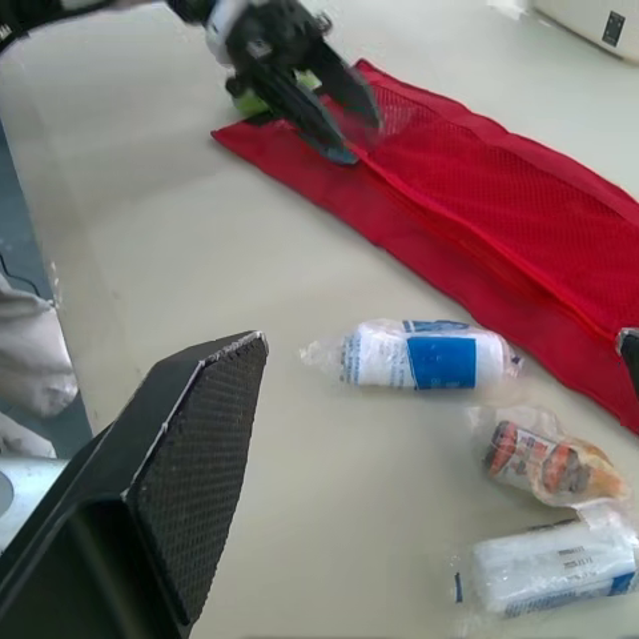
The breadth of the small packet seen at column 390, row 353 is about 38 millimeters.
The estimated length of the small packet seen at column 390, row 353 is 130 millimeters.
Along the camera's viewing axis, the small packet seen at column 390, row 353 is 289 millimeters out.
